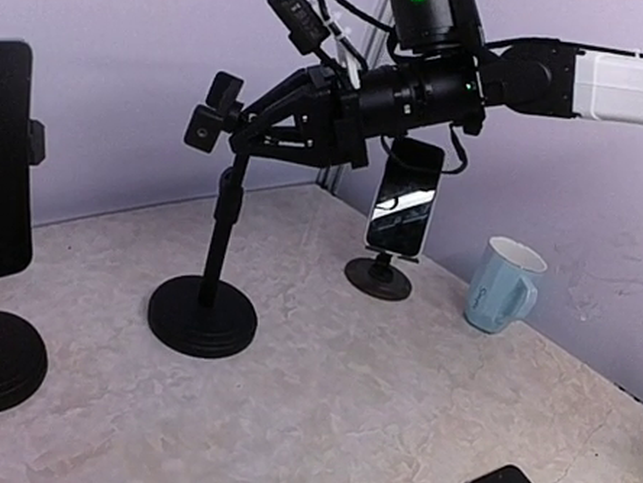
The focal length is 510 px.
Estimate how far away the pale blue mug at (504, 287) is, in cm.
68.2
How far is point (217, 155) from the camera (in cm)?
74.9
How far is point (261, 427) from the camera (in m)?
0.414
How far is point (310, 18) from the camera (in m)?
0.335
